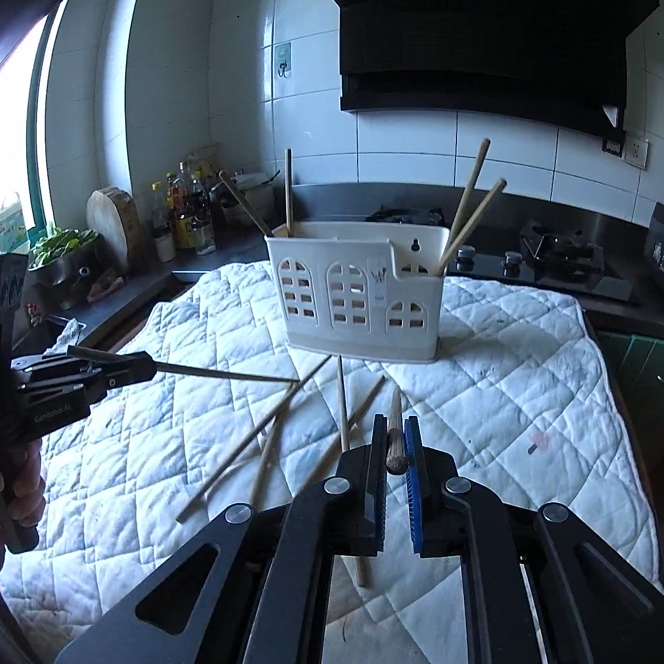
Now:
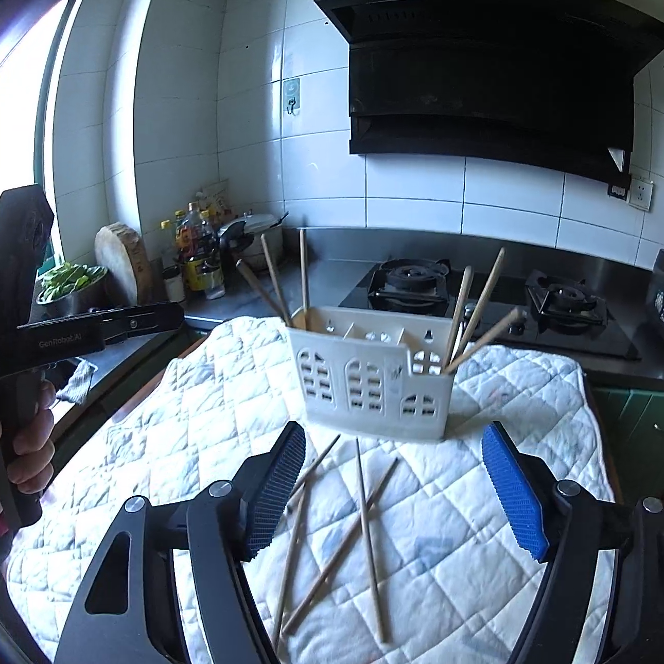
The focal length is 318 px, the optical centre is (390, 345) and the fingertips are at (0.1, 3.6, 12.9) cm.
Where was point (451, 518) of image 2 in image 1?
[445, 437]
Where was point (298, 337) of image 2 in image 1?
[278, 245]
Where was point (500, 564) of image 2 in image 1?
[503, 491]
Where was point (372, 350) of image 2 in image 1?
[354, 249]
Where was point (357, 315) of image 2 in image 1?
[341, 227]
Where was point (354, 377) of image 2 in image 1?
[336, 283]
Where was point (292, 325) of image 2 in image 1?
[272, 236]
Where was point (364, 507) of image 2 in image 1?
[345, 425]
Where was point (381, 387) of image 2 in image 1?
[364, 294]
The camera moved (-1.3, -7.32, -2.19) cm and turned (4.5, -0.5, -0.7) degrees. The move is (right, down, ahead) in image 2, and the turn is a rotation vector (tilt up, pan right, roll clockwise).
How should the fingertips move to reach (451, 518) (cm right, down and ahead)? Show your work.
Match in image 1: (445, 437)
Lens distortion: too large to triangulate
Estimated depth ≈ 29.1 cm
Right of the camera ≈ 6.3 cm
Down from the camera ≈ 17.9 cm
From the fingertips = (right, down, depth) - fingertips = (6.3, 17.9, 29.1) - (0.1, 3.6, 12.9) = (6.2, 14.3, 16.2) cm
Between the fingers? no
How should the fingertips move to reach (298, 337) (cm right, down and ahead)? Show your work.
Match in image 1: (278, 245)
Lens distortion: too large to triangulate
Estimated depth ≈ 33.7 cm
Right of the camera ≈ -10.0 cm
Down from the camera ≈ -0.9 cm
From the fingertips = (right, down, depth) - fingertips = (-10.0, -0.9, 33.7) - (0.1, 3.6, 12.9) = (-10.1, -4.5, 20.8) cm
Between the fingers? no
